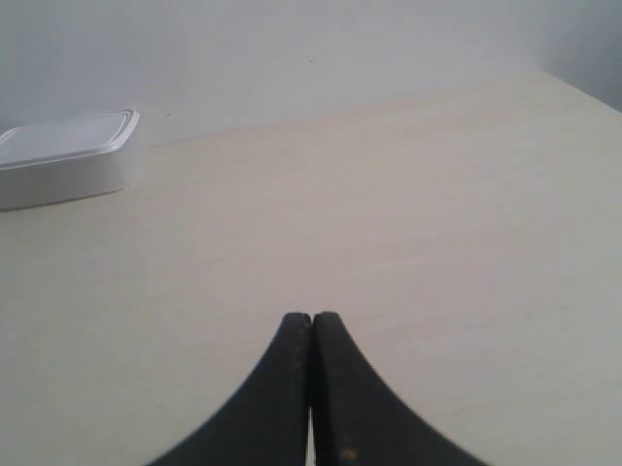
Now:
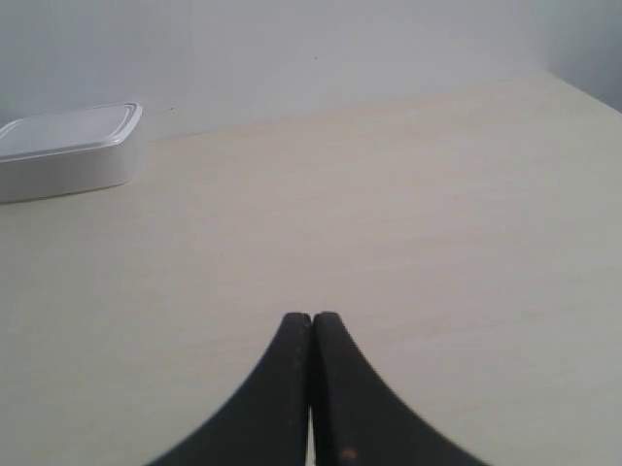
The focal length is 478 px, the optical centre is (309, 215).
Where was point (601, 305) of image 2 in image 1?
[600, 301]
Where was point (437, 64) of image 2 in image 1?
[433, 65]
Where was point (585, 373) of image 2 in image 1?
[586, 369]
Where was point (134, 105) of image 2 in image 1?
[131, 111]
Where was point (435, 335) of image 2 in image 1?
[435, 334]
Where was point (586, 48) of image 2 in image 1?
[582, 45]
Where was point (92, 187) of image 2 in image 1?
[90, 194]
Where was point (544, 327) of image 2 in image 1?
[544, 324]
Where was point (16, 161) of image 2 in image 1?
[13, 169]
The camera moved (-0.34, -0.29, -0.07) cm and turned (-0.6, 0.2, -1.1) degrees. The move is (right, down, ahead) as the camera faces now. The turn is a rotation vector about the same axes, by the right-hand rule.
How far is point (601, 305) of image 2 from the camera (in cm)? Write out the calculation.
Match in image 1: (600, 301)
Lens distortion: small
Without the rotation = (600, 301) rotated by (0.6, -0.2, 1.1) degrees = (596, 301)
Parallax in x = 596 - 601 = -5 px, too small to triangulate
Depth by eye ≈ 34.1 cm
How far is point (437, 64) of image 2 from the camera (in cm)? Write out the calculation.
Match in image 1: (433, 65)
Lens distortion: small
Without the rotation = (433, 65) rotated by (0.6, -0.2, 1.1) degrees = (435, 62)
Parallax in x = 435 - 437 = -2 px, too small to triangulate
Depth by eye ≈ 67.3 cm
